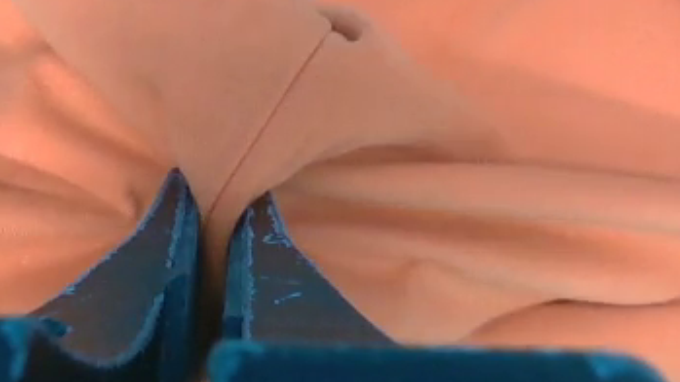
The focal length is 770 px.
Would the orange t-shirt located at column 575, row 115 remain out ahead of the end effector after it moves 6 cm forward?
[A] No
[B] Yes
B

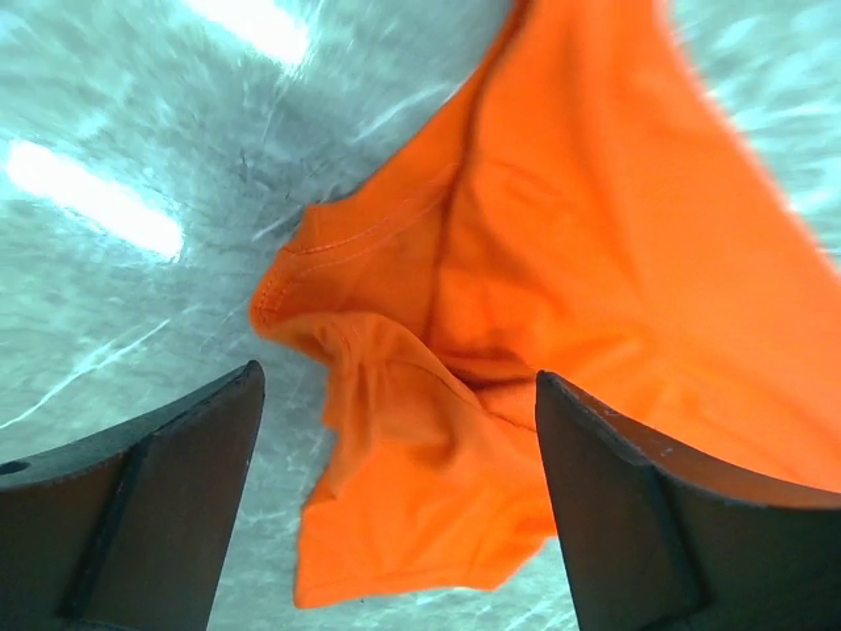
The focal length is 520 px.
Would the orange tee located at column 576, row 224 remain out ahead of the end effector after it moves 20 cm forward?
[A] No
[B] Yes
A

